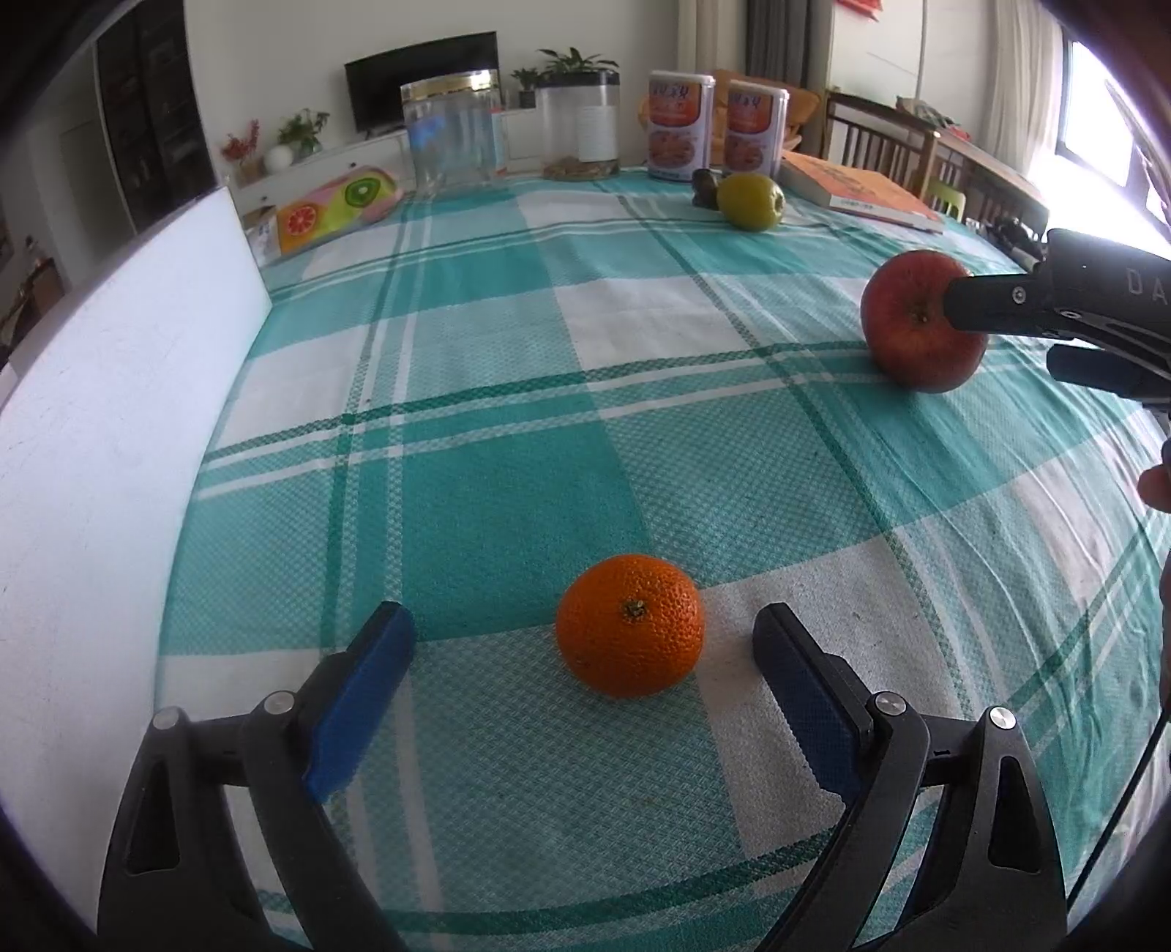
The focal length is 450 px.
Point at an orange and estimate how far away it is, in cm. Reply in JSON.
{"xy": [628, 626], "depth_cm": 9.0}
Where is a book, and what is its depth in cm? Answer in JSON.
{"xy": [823, 183], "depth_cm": 33.9}
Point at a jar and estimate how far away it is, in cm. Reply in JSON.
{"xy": [575, 104], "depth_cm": 30.7}
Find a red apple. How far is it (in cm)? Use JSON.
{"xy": [913, 342], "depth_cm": 14.7}
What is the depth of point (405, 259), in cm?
26.4
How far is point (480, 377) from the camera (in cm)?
17.7
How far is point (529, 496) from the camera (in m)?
0.14
